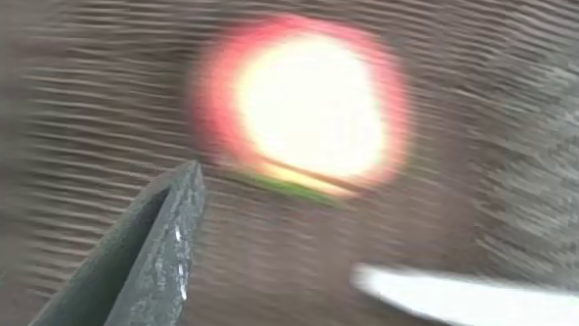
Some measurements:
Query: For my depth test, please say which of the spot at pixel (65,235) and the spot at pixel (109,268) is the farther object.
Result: spot at pixel (65,235)
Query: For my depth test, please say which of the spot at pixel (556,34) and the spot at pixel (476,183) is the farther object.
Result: spot at pixel (476,183)
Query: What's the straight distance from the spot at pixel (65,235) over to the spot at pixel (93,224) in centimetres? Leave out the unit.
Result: 1.3
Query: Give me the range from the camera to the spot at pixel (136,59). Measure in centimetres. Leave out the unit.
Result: 32.5
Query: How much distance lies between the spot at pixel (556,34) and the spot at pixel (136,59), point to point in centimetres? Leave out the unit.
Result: 20.2
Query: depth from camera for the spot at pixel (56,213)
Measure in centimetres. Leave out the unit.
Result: 30.1
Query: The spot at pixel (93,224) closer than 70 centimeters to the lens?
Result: Yes.
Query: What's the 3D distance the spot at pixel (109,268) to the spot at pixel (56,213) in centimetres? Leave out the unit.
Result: 22.2
